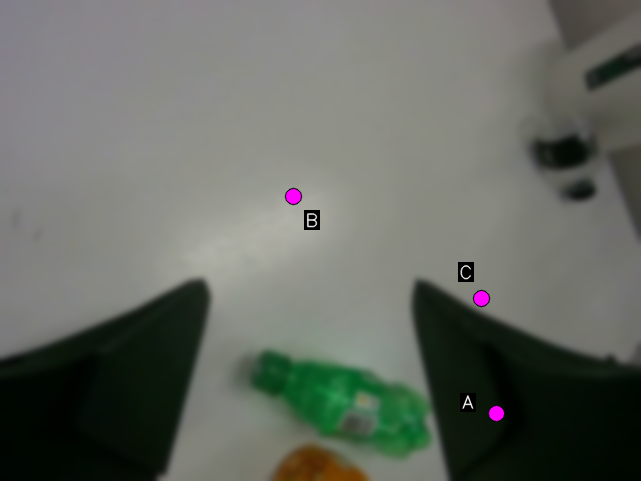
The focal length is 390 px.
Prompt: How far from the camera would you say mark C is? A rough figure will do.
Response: The depth is 45 cm.

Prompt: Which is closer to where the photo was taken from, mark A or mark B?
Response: That's mark A.

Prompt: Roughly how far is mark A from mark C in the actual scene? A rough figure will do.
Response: I get 40 cm.

